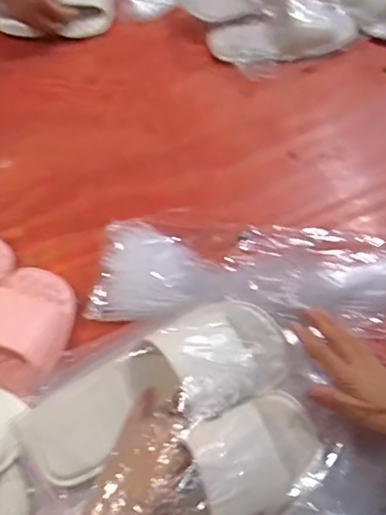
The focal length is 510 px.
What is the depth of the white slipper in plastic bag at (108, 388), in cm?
53.3
